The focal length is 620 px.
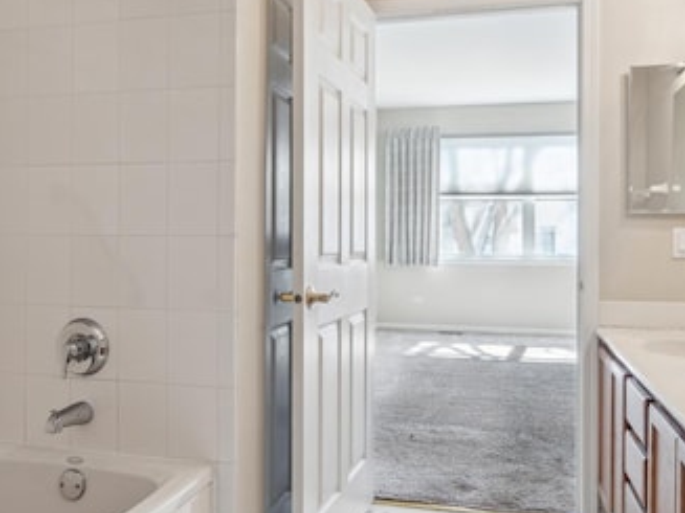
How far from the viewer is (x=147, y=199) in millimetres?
1722

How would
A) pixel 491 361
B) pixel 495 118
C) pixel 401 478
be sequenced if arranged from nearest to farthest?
pixel 401 478 < pixel 491 361 < pixel 495 118

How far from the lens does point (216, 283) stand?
5.45 feet

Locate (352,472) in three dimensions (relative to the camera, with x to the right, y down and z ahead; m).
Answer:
(0.04, 0.80, 2.27)

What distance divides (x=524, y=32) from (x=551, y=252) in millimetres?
3007

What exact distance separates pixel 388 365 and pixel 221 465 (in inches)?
149

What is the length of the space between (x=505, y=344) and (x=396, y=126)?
2802mm

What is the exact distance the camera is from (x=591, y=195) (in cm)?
233

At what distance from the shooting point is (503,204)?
7042mm

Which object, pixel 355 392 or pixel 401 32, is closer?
pixel 355 392

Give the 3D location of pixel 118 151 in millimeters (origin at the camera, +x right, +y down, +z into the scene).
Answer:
(-614, -285, 1751)

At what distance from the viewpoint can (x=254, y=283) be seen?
1.79 meters

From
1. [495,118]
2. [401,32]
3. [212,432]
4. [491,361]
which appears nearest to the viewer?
[212,432]

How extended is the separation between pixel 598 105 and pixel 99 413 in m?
2.02

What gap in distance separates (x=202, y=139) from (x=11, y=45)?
68 cm

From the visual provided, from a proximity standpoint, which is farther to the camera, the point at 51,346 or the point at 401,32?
the point at 401,32

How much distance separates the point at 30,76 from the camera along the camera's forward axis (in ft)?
6.01

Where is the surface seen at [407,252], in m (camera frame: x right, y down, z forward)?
(0.77, -0.04, 7.22)

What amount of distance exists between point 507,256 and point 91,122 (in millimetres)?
5878

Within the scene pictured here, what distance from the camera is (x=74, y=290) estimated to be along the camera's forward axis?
5.83 feet

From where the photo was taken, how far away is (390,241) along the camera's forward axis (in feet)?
23.9

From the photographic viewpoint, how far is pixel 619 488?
188 cm

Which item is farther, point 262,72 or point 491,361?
point 491,361
